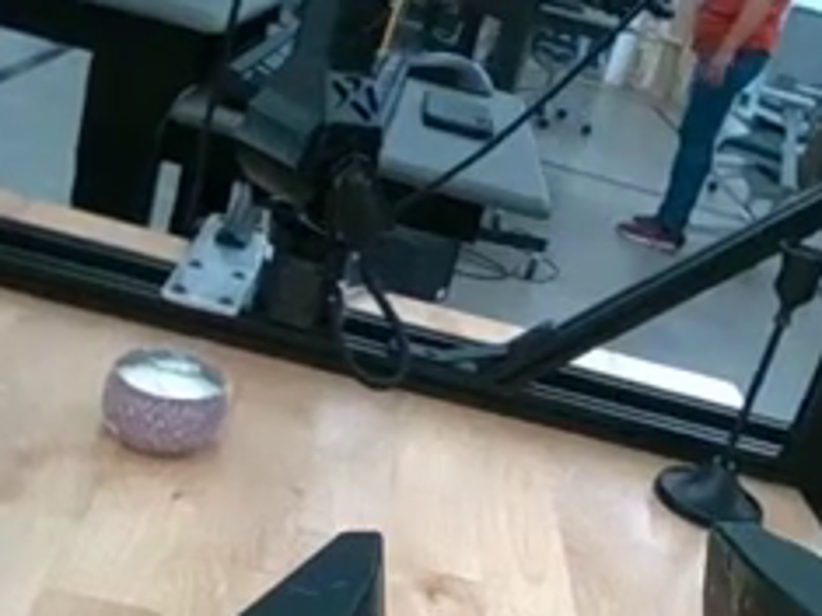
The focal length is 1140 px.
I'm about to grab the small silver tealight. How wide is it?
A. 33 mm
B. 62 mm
B.
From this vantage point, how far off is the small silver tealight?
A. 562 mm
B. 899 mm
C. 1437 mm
A.
